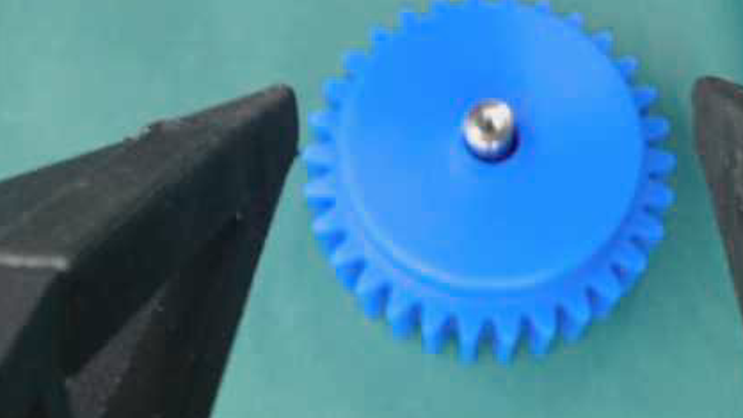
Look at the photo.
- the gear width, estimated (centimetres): 9.1
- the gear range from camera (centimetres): 27.0
